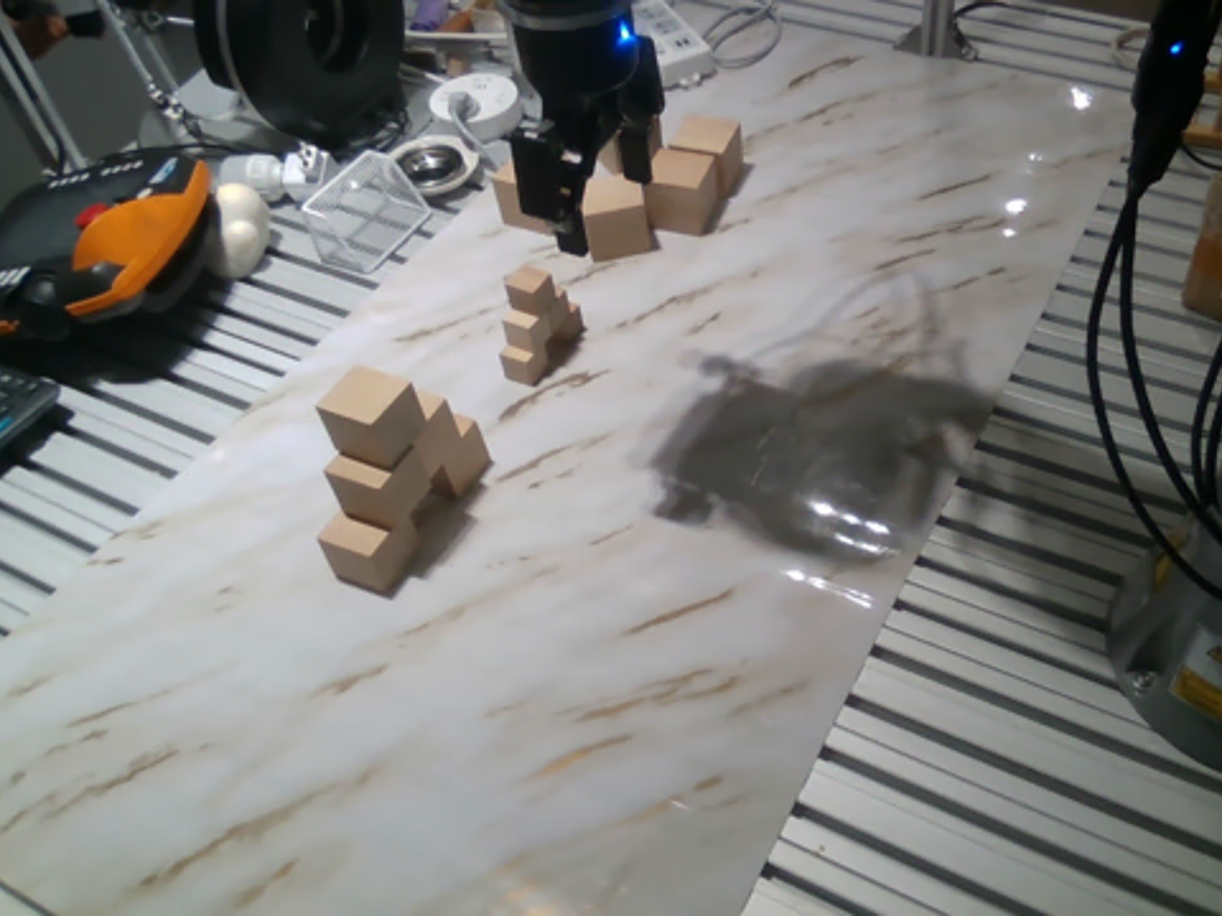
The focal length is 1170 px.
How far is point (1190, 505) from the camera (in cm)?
72.4
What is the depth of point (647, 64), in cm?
80.6
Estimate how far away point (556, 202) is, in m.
0.76
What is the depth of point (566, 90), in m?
0.73
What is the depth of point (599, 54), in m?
0.71
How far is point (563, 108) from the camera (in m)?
0.74
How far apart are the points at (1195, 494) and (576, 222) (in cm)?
43.6
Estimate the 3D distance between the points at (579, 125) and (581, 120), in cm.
0.4
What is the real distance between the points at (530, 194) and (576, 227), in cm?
4.2
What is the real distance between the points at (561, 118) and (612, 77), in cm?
4.2
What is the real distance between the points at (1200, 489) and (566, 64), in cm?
46.7
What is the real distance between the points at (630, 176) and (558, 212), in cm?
12.1
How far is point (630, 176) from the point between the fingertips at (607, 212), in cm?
4.2
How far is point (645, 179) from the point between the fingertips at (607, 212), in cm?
4.3
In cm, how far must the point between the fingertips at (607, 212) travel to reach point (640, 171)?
4.3
